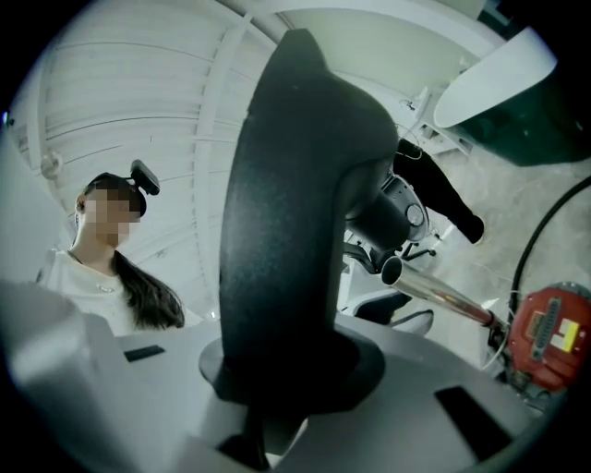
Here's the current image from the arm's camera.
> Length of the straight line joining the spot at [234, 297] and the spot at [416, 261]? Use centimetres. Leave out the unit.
180.4
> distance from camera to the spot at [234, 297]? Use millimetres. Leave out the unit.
59
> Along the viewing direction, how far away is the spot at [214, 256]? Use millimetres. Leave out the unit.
2896
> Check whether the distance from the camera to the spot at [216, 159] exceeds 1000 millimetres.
yes
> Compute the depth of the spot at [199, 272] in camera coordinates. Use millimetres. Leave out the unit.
2674
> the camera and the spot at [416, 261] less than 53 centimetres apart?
no
